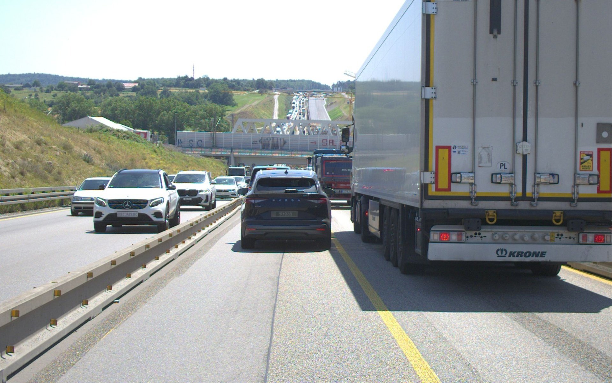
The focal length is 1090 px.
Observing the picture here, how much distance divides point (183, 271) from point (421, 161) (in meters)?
4.50

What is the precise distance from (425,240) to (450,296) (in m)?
2.16

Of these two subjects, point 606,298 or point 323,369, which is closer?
point 323,369

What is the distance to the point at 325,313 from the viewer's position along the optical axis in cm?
1194

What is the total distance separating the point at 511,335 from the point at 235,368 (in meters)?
3.18

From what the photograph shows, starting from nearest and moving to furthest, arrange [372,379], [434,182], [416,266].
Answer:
[372,379], [434,182], [416,266]

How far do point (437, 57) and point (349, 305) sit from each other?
3109 mm

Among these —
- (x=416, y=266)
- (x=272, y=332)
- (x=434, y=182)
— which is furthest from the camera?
(x=416, y=266)

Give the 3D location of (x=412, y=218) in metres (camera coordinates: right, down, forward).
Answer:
(1.57, 0.44, 15.69)

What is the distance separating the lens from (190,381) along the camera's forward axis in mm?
7951

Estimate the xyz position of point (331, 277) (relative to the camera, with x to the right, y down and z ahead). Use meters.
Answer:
(0.41, 1.31, 16.09)

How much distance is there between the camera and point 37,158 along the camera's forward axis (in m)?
69.9

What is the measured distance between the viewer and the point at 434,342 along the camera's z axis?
32.6 ft

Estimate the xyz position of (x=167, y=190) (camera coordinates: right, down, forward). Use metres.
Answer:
(-3.65, 0.07, 29.21)

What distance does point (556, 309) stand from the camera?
1263 cm

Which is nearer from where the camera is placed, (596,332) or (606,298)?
(596,332)

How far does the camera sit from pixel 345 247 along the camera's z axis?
74.2 ft

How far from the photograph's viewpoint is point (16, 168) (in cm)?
6027

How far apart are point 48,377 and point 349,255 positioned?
41.0 ft

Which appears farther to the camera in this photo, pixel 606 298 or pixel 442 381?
pixel 606 298

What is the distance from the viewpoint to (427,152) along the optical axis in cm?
1346

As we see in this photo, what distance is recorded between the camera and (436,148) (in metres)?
13.1

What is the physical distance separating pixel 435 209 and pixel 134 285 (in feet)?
12.6
